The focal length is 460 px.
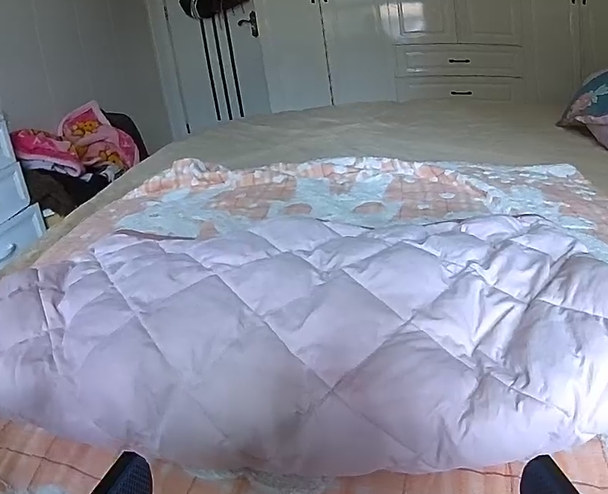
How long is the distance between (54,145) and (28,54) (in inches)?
29.21

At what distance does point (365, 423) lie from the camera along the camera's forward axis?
0.24m

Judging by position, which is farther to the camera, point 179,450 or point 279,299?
point 279,299

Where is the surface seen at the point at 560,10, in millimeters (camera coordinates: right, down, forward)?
(1517, -1565, 2249)

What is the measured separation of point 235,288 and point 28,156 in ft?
6.06

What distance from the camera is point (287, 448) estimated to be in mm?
252

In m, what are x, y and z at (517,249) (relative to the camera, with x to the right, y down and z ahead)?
(0.173, -0.003, 0.346)

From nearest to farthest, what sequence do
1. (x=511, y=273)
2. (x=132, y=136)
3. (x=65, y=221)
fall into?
1. (x=511, y=273)
2. (x=65, y=221)
3. (x=132, y=136)

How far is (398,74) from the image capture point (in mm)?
2669

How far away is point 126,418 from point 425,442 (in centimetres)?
19.3

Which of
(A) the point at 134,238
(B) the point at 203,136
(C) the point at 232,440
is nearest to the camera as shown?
(C) the point at 232,440

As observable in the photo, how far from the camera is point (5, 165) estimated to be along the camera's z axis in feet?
5.04

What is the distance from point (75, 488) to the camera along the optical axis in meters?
0.30

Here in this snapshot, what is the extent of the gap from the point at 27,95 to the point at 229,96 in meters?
1.69

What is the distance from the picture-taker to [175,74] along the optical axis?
11.327 ft

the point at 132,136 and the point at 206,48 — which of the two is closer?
the point at 132,136

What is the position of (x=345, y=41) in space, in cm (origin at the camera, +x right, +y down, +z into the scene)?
(23.1, -129.1, 264.0)

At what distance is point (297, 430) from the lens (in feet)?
0.82

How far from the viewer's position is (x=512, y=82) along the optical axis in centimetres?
253.1

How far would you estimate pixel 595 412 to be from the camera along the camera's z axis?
0.677 feet

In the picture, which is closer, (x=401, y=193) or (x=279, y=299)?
(x=279, y=299)

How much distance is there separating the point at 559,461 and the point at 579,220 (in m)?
0.47

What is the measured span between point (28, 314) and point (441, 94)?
275.3 centimetres
